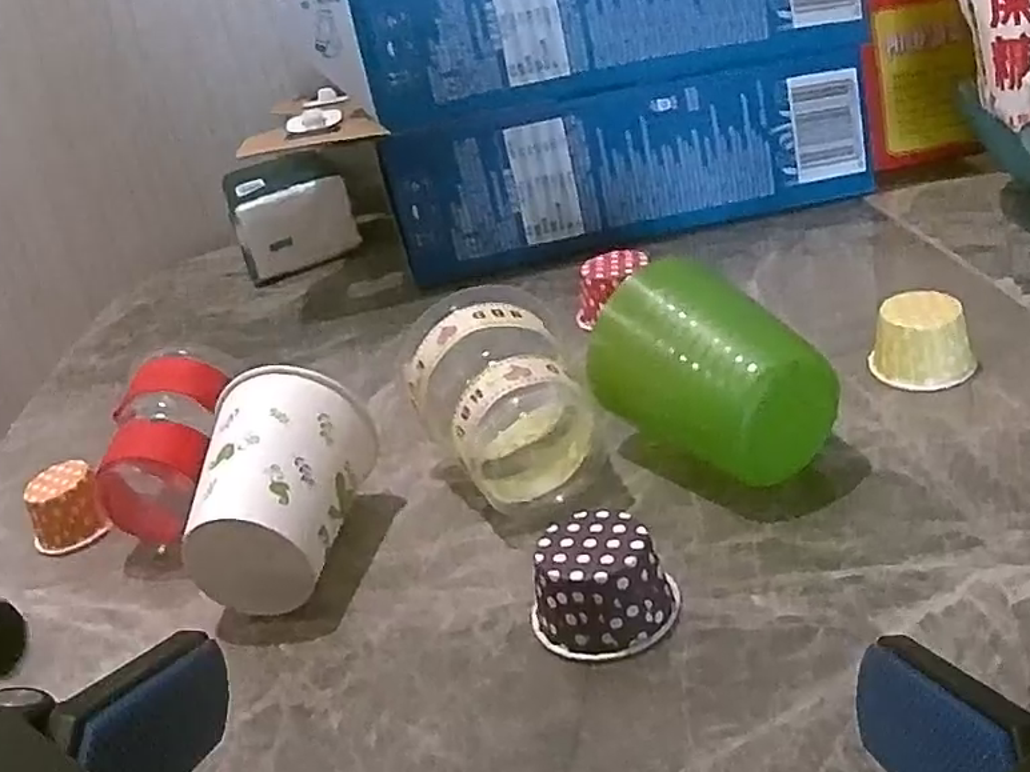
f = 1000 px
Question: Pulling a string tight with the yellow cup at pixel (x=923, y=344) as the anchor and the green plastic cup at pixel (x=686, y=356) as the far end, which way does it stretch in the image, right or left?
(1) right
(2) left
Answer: (2)

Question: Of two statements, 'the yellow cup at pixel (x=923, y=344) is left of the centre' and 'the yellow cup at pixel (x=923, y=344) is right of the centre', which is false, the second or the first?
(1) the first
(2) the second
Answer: (1)

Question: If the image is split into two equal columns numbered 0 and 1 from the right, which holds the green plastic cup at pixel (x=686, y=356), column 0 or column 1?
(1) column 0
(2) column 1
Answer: (1)

